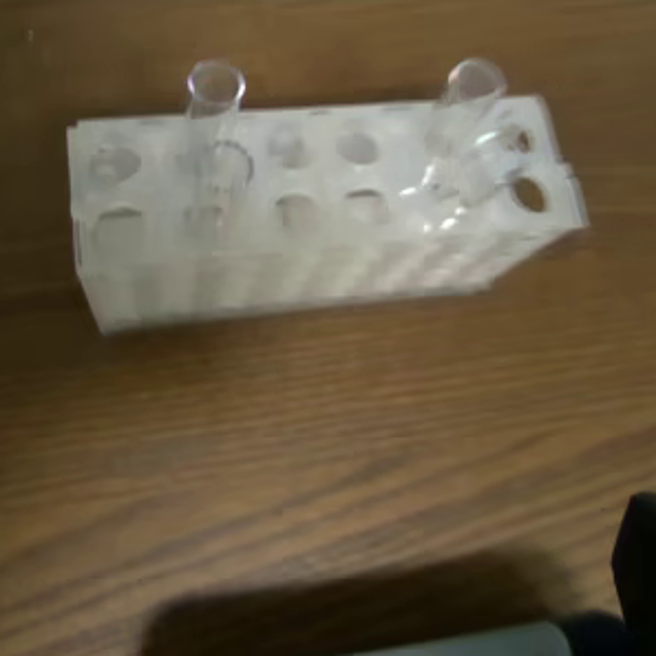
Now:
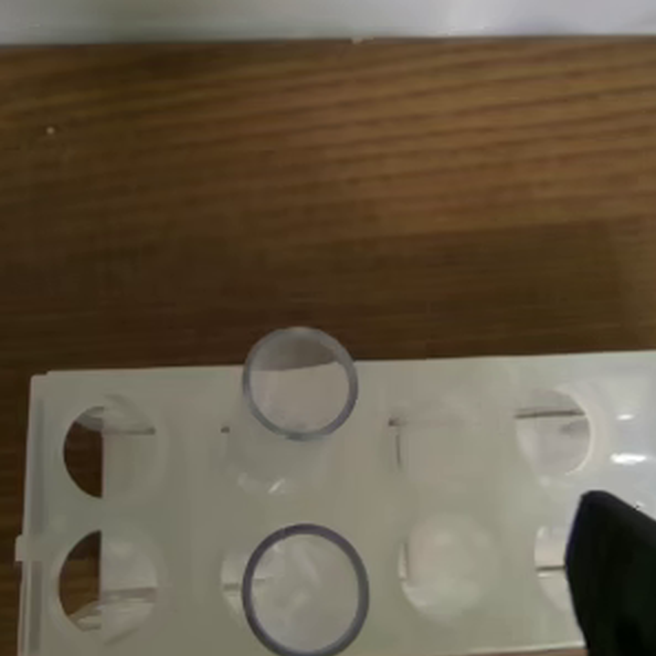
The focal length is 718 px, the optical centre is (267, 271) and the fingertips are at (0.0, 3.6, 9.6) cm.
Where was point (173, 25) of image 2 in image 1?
out of view
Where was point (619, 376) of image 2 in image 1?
[392, 118]
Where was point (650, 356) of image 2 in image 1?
[411, 106]
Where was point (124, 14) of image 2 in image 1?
out of view
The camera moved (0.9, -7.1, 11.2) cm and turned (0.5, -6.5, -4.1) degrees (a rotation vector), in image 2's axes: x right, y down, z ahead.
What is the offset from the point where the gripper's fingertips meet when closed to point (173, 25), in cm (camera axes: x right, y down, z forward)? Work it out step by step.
In image 1: out of view, so can't triangulate
Depth ≈ 26.8 cm
Right of the camera = (x − centre x) × depth / focal length = (173 − 267) × 26.8 / 718 = -3.5 cm
Down from the camera = (y − centre y) × depth / focal length = (25 − 271) × 26.8 / 718 = -9.2 cm
Offset = (right, down, depth) − fingertips = (-3.5, -9.2, 26.8) − (0.0, 3.6, 9.6) = (-3.5, -12.8, 17.2) cm
Between the fingers? no
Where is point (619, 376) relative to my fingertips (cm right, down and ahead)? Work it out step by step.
In image 1: (392, 118)
Lens distortion: small
Without the rotation = (392, 118) rotated by (-0.5, 6.5, 4.1) degrees = (488, 133)
Parallax in y = 133 − 376 = -243 px
Pixels from centre = 133 − 271 = -138 px
Depth = (focal length × move down − pixels from centre × move ahead) / parallax = (718 × (-7.1) − (-138) × 11.2) / (-243) = (-5097.8 − (-1545.6)) / (-243) = -3552.2 / (-243) = 14.6 cm
Right of the camera = (x − centre x) × depth / focal length = (619 − 267) × 14.6 / 718 = 7.2 cm
Down from the camera = (y − centre y) × depth / focal length = (376 − 271) × 14.6 / 718 = 2.1 cm
Offset = (right, down, depth) − fingertips = (7.2, 2.1, 14.6) − (0.0, 3.6, 9.6) = (7.2, -1.5, 5.0) cm
Between the fingers? no
